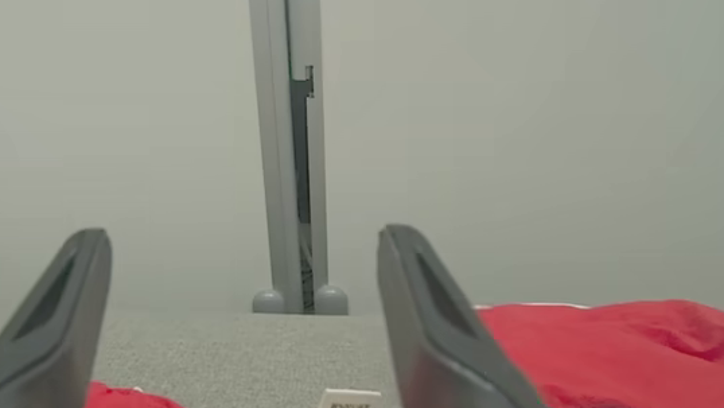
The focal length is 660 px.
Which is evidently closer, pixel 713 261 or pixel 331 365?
pixel 331 365

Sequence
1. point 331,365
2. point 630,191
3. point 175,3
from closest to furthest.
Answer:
1. point 331,365
2. point 175,3
3. point 630,191

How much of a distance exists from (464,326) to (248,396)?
12.25 inches

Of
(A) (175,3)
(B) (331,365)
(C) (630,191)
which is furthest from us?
(C) (630,191)

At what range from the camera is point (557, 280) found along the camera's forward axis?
31.18 inches

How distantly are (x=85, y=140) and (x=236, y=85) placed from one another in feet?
0.621

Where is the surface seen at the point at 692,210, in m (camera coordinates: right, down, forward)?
(0.337, 0.007, 0.762)

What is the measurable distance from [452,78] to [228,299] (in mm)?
361

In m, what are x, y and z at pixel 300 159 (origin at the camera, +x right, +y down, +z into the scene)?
(-0.072, -0.050, 0.748)

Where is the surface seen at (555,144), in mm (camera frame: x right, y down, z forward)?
(195, -62, 735)

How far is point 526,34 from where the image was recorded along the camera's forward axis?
69.5 centimetres

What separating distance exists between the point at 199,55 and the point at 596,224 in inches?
18.23

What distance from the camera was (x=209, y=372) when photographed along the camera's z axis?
1.313 ft

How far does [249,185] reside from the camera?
739 millimetres

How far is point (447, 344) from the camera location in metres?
0.084

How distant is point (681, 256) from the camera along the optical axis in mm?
780

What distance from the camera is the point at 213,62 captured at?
69.0 cm

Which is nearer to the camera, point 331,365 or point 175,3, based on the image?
point 331,365

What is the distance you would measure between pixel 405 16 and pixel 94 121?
1.173 ft

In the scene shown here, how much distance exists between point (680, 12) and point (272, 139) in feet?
1.363

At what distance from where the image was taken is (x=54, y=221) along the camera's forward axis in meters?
0.746

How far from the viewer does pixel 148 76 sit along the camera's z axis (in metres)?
0.693

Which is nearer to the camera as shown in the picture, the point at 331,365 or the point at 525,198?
the point at 331,365
